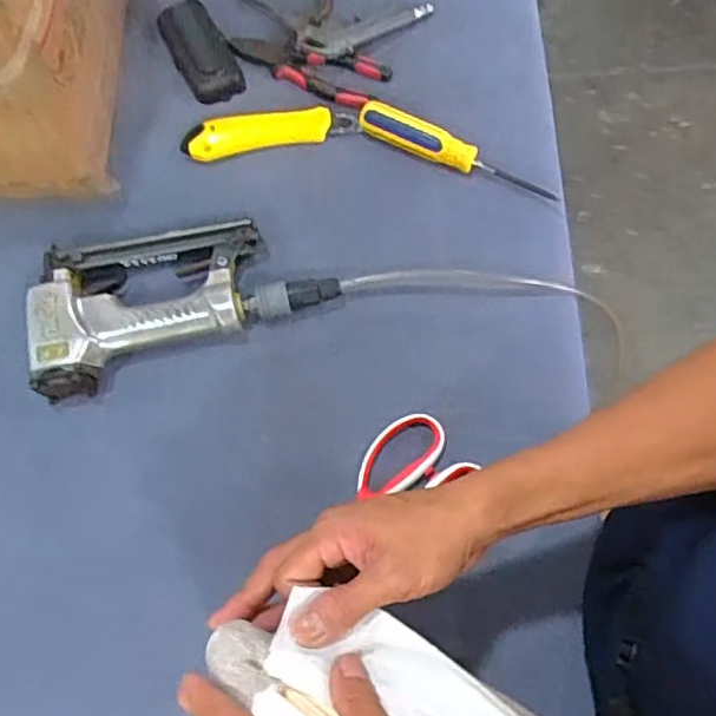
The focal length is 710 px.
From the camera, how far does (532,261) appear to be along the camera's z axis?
2.173 feet

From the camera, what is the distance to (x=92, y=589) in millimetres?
559

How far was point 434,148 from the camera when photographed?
2.209 ft

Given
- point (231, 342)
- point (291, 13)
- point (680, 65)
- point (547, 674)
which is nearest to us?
point (547, 674)

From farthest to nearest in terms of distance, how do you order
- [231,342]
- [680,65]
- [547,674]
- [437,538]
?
[680,65] > [231,342] > [547,674] > [437,538]

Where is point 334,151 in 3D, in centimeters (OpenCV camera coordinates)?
(-2.1, -19.4, 69.1)

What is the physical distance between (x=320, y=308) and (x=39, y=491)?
0.272 meters

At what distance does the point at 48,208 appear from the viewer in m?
0.671

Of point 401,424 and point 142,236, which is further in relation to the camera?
point 142,236

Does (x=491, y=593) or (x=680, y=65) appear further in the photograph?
(x=680, y=65)

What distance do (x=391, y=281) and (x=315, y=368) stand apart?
101 mm

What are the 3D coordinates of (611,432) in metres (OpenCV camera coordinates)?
(0.142, 0.041, 0.386)

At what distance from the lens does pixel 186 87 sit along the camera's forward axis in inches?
28.45

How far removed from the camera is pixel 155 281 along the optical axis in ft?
2.130

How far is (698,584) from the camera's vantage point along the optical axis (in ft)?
1.226

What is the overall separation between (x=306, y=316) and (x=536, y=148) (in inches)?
10.88

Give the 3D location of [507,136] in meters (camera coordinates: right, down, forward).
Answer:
(0.144, -0.212, 0.685)

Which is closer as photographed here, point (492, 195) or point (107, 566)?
point (107, 566)

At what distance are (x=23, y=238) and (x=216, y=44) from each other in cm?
26.0

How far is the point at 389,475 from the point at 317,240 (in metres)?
0.233

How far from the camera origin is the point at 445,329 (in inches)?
24.69

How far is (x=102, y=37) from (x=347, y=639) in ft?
1.934

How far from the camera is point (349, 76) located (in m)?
0.715
